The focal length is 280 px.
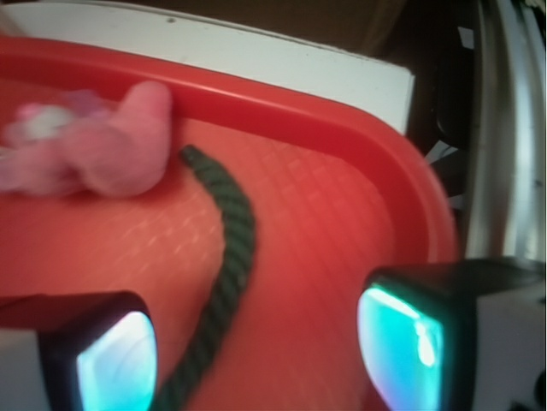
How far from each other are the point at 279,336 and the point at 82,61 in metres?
0.14

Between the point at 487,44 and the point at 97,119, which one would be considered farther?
the point at 487,44

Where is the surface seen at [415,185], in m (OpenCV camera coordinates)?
(0.063, -0.010, 0.112)

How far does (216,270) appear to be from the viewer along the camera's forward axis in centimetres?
11.8

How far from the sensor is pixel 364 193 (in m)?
0.12

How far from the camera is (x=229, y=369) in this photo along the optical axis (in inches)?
4.41

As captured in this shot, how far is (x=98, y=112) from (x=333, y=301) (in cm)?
12.2

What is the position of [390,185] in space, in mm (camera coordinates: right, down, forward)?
(56, -10, 119)

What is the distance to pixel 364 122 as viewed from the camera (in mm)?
115

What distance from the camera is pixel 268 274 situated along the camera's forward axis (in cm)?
11.8

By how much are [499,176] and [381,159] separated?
0.166 ft

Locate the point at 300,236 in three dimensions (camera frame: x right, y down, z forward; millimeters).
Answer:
(17, 12, 120)

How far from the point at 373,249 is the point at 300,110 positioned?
0.07m

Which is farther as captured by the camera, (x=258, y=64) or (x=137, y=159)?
(x=258, y=64)

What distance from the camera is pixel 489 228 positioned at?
11.0 centimetres

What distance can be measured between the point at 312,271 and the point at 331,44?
0.12 m

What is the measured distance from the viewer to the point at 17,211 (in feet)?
0.40

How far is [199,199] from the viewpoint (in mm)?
123

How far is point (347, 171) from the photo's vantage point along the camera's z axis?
125 millimetres

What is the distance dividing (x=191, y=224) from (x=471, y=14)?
0.19 metres

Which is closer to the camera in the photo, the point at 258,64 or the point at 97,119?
the point at 97,119
